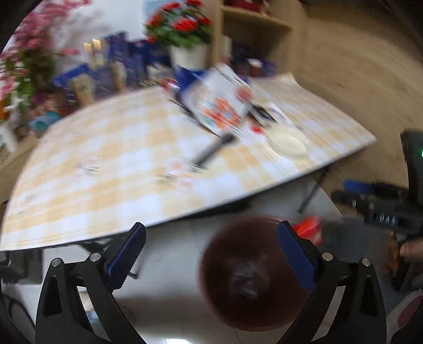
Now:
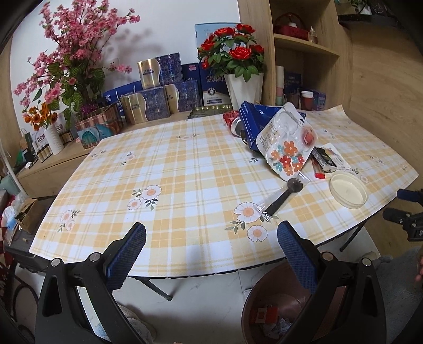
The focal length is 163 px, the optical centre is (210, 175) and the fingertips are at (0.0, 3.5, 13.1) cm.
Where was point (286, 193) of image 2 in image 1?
[217, 146]
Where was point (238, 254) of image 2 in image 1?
[165, 204]
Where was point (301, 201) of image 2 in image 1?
[234, 153]
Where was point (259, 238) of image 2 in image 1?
[188, 188]
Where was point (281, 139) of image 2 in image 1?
[212, 96]
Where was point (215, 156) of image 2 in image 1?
[151, 122]
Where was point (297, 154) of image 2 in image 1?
[230, 110]
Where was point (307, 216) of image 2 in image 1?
[240, 165]
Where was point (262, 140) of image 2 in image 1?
[191, 98]
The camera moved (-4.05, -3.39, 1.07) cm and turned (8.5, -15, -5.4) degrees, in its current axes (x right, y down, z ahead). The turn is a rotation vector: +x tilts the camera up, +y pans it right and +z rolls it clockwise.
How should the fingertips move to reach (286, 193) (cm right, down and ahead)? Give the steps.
In image 1: (217, 146)
Lens distortion: too large to triangulate
Depth by eye ≈ 24.5 cm
Right of the camera ≈ 12.4 cm
Down from the camera ≈ 2.9 cm
Offset = (right, down, depth) - fingertips = (12.4, 2.9, 24.5) - (0.0, 3.5, 13.1) = (12.4, -0.6, 11.4) cm
Between the fingers? no
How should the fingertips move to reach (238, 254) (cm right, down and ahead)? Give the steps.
In image 1: (165, 204)
Lens distortion: too large to triangulate
Depth by eye ≈ 17.9 cm
Right of the camera ≈ 3.4 cm
Down from the camera ≈ 9.4 cm
Offset = (right, down, depth) - fingertips = (3.4, 9.4, 17.9) - (0.0, 3.5, 13.1) = (3.4, 5.9, 4.8) cm
Between the fingers? no
